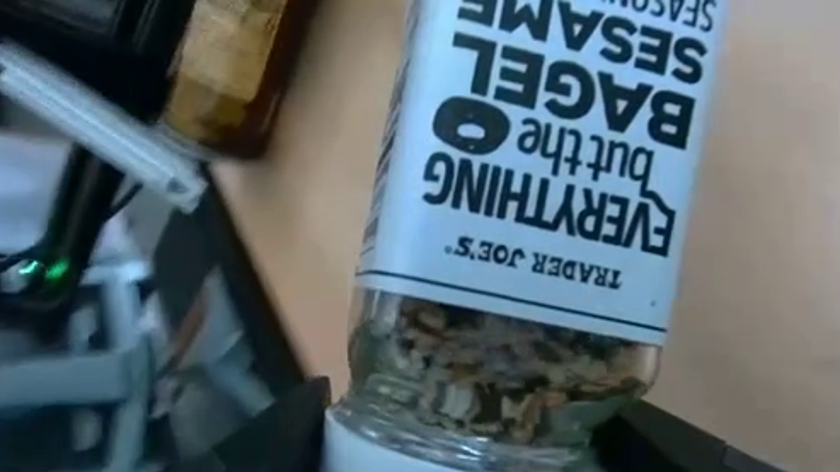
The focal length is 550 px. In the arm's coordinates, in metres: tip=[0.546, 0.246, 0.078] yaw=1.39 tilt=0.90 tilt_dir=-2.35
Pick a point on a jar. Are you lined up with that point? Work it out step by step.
Jar: at (525, 232)
Where the gripper would land if lowered vertically: (613, 390)
Gap right in the image ≈ 0.032 m (measured in the arm's xy plane; from this camera angle, the point appears left of the landing spot)
Gap up in the image ≈ 0.025 m
Image right, in the arm's axes = (cos(yaw), sin(yaw)) = (cos(1.39), sin(1.39)) = (0.180, 0.984)
Image up, in the arm's axes = (-sin(yaw), cos(yaw)) = (-0.984, 0.180)
Move = gap right × image right + gap up × image up = 0.032 × (0.180, 0.984) + 0.025 × (-0.984, 0.180) = (-0.019, 0.036) m
Target = tip + move = (0.546, 0.246) + (-0.019, 0.036) = (0.527, 0.282) m
Length of the move = √((-0.019)² + 0.036²) = 0.041 m
Lined up (within 0.02 m)? 0.041 ≥ 0.02, so no
